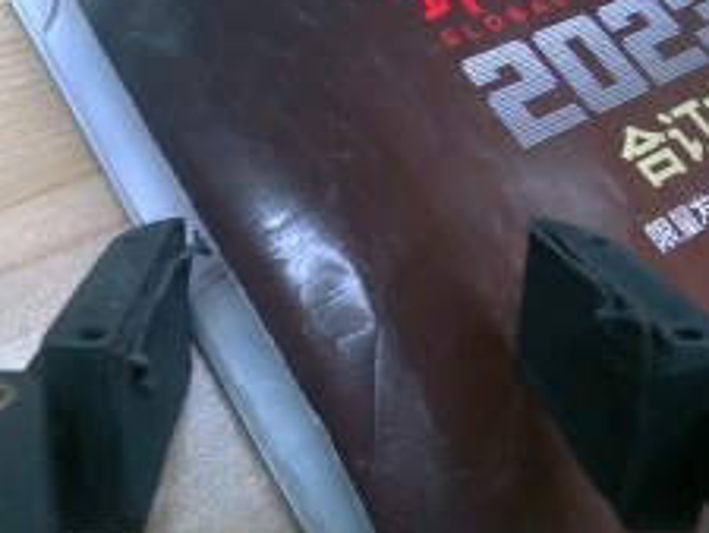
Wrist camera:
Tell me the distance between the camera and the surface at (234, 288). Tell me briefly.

The surface at (234, 288) sits about 9.5 centimeters away.

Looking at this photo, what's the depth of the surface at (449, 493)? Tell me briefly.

I'd say 9.7 centimeters.

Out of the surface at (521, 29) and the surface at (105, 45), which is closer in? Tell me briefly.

The surface at (105, 45) is closer.

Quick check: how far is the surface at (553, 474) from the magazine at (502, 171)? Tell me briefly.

approx 5.2 centimeters

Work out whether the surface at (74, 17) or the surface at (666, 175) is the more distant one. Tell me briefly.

My answer is the surface at (666, 175).

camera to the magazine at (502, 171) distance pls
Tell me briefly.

That's 11.9 centimeters.

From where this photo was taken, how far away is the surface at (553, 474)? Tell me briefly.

I'd estimate 9.0 centimeters.

